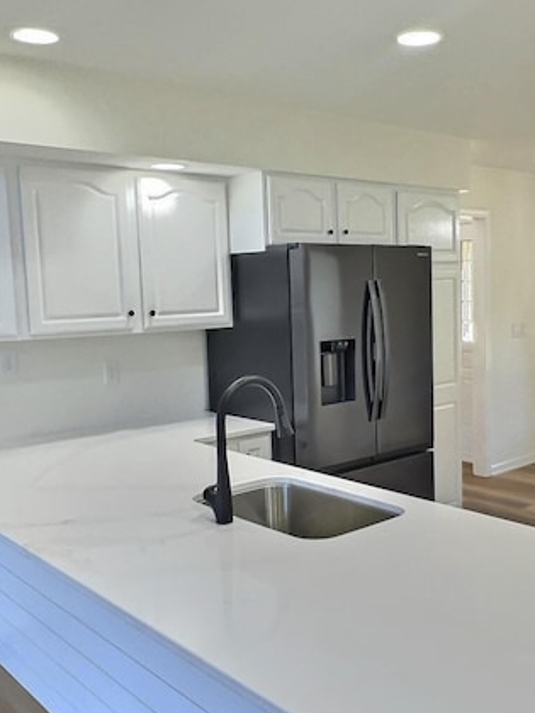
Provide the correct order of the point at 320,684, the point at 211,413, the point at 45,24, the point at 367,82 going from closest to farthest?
the point at 320,684
the point at 45,24
the point at 367,82
the point at 211,413

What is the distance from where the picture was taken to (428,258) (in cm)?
382

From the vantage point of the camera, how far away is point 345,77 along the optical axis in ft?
9.65

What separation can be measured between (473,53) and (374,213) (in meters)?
1.25

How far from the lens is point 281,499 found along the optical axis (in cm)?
247

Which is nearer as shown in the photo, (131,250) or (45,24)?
(45,24)

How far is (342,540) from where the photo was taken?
72.1 inches

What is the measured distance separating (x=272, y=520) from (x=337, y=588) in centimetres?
94

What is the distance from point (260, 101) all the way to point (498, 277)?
2.95 m

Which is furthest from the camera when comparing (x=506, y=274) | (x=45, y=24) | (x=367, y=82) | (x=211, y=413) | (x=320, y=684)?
(x=506, y=274)

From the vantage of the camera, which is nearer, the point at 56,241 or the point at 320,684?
the point at 320,684

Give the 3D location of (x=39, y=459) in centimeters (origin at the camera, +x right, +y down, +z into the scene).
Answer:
(-83, 38, 291)

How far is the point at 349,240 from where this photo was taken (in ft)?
12.1

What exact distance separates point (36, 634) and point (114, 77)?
2092 mm

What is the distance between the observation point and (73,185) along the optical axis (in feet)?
10.1

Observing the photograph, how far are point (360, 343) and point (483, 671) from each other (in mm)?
2404

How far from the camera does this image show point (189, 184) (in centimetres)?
338

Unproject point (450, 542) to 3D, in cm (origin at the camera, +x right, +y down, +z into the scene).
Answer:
(45, 45, 178)

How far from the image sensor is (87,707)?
2.50m

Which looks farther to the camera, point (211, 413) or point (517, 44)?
point (211, 413)

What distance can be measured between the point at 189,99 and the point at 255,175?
1.39ft

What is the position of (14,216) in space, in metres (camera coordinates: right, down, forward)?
(-0.92, -0.52, 2.94)

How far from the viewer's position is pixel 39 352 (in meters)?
3.36
